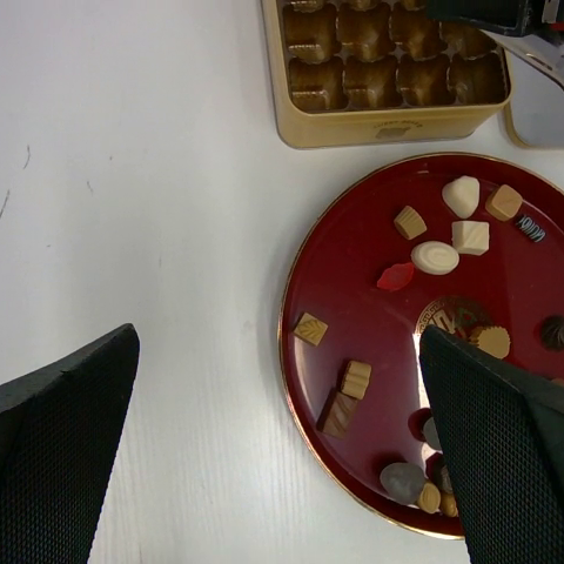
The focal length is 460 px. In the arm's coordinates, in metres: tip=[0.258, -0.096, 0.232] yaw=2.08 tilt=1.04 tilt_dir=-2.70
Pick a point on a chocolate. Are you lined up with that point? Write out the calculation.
Chocolate: at (434, 257)
Where the gripper would land, going straight down: (249, 352)
Gap right in the picture ≈ 0.147 m
Gap up in the picture ≈ 0.075 m
Picture right, in the arm's axes = (cos(yaw), sin(yaw)) = (cos(2.08), sin(2.08)) = (-0.487, 0.873)
Picture up, in the arm's axes = (-sin(yaw), cos(yaw)) = (-0.873, -0.487)
Move = gap right × picture right + gap up × picture up = 0.147 × (-0.487, 0.873) + 0.075 × (-0.873, -0.487) = (-0.137, 0.092) m
New position = tip + move = (0.258, -0.096) + (-0.137, 0.092) = (0.121, -0.004) m
Distance to move = √((-0.137)² + 0.092²) = 0.165 m
Lined up (within 0.02 m)? 0.165 ≥ 0.02, so no
